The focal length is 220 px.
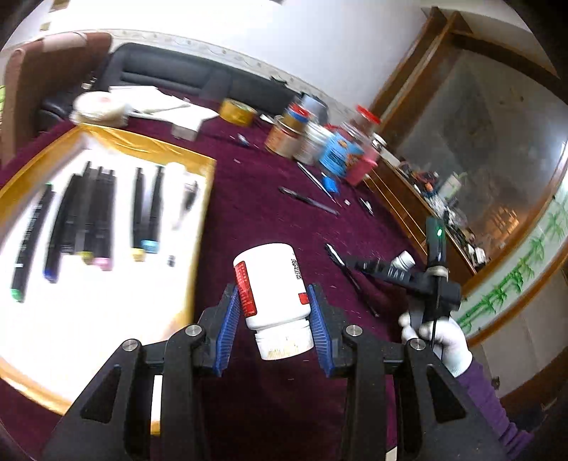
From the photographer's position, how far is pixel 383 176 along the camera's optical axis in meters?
1.260

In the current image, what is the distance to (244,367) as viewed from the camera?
6.38 inches

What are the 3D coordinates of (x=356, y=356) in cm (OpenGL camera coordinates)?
(2.9, -4.3, -6.3)

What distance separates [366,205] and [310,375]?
1.687 ft

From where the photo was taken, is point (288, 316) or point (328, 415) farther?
point (328, 415)

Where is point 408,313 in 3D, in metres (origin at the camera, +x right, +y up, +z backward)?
(0.180, -0.107, -0.237)

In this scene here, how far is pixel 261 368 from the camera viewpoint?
6.64 inches

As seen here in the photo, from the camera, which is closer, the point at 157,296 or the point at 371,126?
the point at 157,296

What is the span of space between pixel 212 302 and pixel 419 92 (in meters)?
1.870

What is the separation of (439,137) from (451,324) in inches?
60.15

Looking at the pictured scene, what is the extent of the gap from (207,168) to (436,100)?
187.2 cm

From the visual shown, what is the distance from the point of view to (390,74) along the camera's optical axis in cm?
139.4

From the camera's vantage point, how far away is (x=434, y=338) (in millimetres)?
191

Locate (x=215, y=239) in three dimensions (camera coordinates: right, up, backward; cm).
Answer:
(-6.7, -0.7, -25.1)

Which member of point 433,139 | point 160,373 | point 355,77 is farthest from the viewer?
point 355,77

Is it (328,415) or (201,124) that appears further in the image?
(201,124)

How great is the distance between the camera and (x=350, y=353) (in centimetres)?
6.8

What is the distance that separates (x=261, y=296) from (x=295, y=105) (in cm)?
50.8

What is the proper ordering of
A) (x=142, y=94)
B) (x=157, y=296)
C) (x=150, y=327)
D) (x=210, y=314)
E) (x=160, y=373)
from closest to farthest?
(x=160, y=373), (x=210, y=314), (x=150, y=327), (x=157, y=296), (x=142, y=94)

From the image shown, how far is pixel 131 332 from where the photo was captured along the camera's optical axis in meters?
0.133

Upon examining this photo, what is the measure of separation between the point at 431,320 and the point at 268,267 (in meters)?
0.241

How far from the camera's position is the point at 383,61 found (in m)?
1.305

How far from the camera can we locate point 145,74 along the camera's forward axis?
39.00 inches
